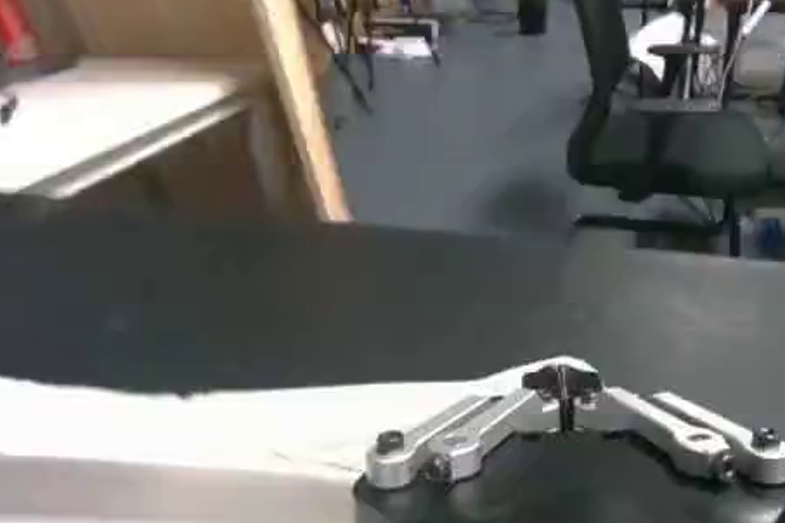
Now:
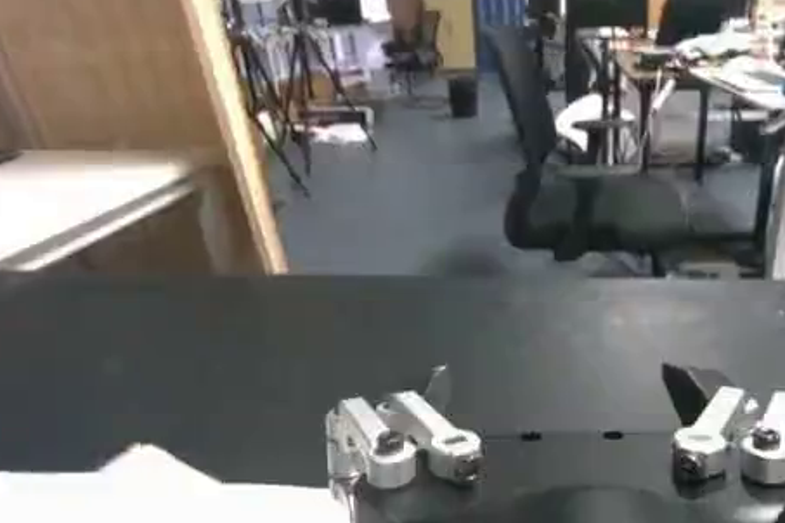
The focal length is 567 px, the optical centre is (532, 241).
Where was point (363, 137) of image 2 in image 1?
[427, 52]
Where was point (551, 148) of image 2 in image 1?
[623, 72]
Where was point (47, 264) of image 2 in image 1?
[86, 187]
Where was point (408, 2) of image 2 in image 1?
out of view
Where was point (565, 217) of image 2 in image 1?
[633, 157]
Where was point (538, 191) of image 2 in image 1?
[605, 124]
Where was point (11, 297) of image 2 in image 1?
[35, 227]
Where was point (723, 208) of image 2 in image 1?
out of view
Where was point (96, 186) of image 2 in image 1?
[147, 100]
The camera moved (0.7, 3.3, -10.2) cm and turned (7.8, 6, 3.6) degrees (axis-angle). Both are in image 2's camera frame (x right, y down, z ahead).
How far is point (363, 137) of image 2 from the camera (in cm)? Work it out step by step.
Match in image 1: (427, 52)
Lens distortion: small
Without the rotation = (427, 52) rotated by (-7.8, -6, -3.6) degrees = (360, 139)
Parallax in x = 360 - 363 = -3 px, too small to triangulate
Estimated depth ≈ 458.0 cm
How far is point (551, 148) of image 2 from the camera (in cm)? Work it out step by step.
Match in image 1: (623, 72)
Lens distortion: small
Without the rotation = (623, 72) rotated by (-7.8, -6, -3.6) degrees = (553, 151)
Parallax in y = 151 - 148 = 3 px, too small to triangulate
Estimated depth ≈ 172.4 cm
